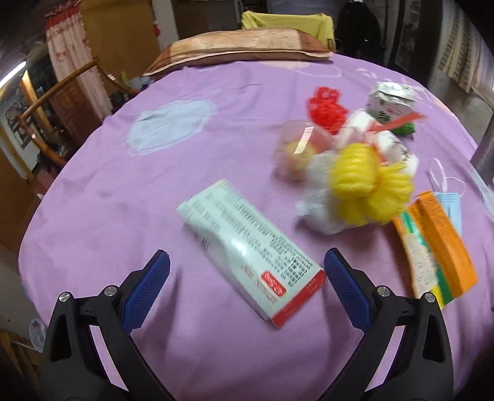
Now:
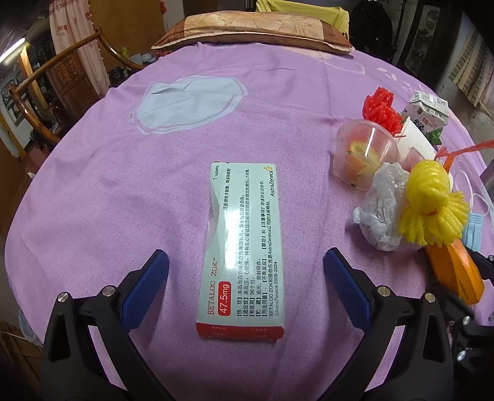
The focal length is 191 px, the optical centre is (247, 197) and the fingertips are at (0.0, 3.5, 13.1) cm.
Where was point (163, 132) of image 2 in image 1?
[146, 153]
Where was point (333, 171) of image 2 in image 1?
[279, 171]
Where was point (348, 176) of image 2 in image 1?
[291, 173]
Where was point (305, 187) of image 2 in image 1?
[248, 189]
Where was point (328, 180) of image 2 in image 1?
[272, 181]
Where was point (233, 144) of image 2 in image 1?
[195, 158]
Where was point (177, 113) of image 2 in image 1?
[157, 136]
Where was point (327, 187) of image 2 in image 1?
[269, 186]
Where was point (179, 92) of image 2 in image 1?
[160, 118]
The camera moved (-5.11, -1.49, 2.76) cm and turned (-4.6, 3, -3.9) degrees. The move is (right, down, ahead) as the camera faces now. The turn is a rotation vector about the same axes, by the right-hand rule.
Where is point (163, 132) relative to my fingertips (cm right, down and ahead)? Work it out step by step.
In image 1: (146, 153)
Lens distortion: too large to triangulate
Estimated depth: about 17.5 cm
Right of the camera: about -8.7 cm
Down from the camera: about -6.8 cm
Offset = (right, down, depth) - fingertips = (-8.7, -6.8, 17.5) - (0.0, 3.5, 13.1) = (-8.7, -10.3, 4.4) cm
Would the fingertips close on that exact spot? no
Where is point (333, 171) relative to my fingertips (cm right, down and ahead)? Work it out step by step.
In image 1: (279, 171)
Lens distortion: too large to triangulate
Estimated depth: about 14.7 cm
Right of the camera: about 7.2 cm
Down from the camera: about -2.2 cm
Offset = (right, down, depth) - fingertips = (7.2, -2.2, 14.7) - (0.0, 3.5, 13.1) = (7.2, -5.7, 1.6) cm
Would the fingertips close on that exact spot? no
